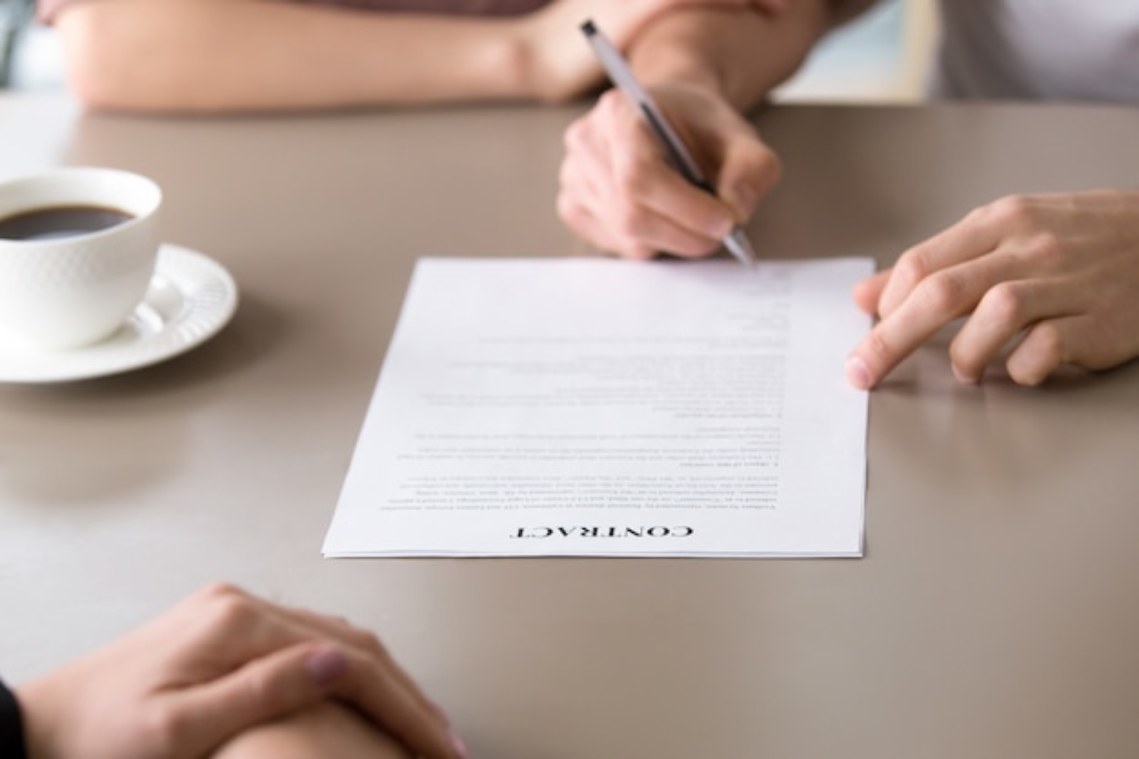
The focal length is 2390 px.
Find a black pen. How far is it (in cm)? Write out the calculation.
Pixel: (661, 130)
Edges: (586, 22), (754, 263)
Size in pixels = √((754 - 586)² + (263 - 22)²) = 294 px
Physical size ≈ 13.7 cm
Distance from the camera = focal length × physical size / size in pixels = 2390 × 13.7 / 294 = 111.4 cm
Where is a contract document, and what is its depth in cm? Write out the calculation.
Pixel: (614, 412)
Edges: (362, 434), (865, 395)
Size in pixels = √((865 - 362)² + (434 - 395)²) = 505 px
Physical size ≈ 21.1 cm
Distance from the camera = focal length × physical size / size in pixels = 2390 × 21.1 / 505 = 99.9 cm
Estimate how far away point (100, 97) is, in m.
1.313
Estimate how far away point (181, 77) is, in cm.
129.9
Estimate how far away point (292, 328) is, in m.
1.082
